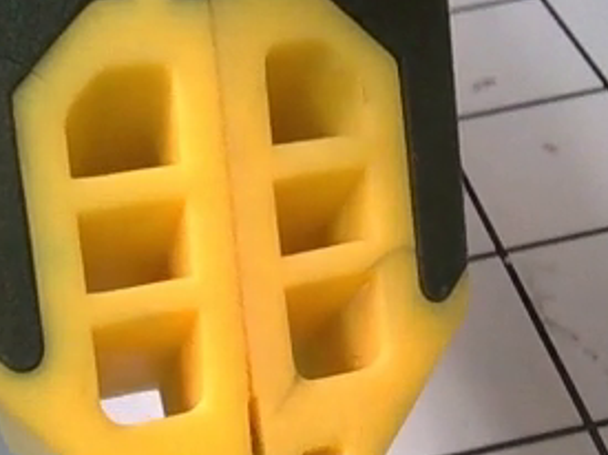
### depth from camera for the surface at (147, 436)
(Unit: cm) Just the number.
8.2

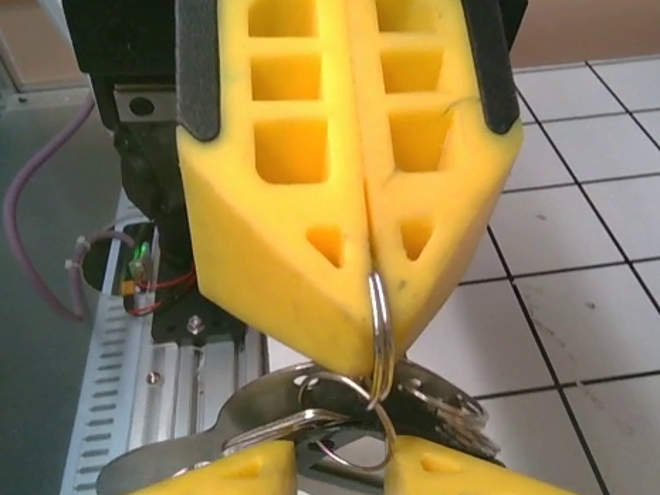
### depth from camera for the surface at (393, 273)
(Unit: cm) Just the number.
7.4

